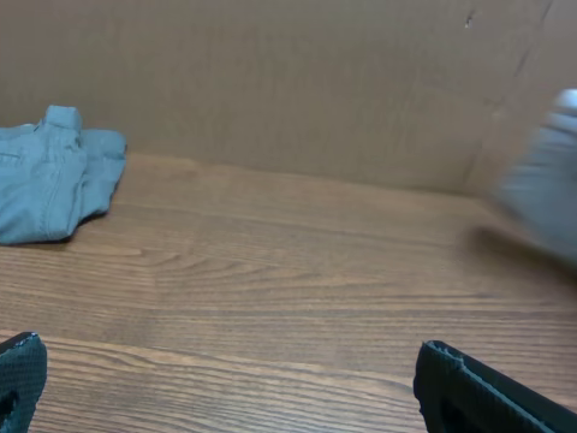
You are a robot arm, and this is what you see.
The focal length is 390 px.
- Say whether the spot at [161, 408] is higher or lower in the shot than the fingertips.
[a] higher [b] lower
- [b]
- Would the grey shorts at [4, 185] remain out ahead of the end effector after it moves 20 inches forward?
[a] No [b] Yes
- [a]
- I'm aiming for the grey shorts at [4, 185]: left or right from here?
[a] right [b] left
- [b]
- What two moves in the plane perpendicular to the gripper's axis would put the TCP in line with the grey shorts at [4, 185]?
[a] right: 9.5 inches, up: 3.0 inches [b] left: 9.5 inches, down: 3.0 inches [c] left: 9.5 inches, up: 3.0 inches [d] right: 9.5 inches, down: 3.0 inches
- [b]
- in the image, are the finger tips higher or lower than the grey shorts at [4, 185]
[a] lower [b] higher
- [a]
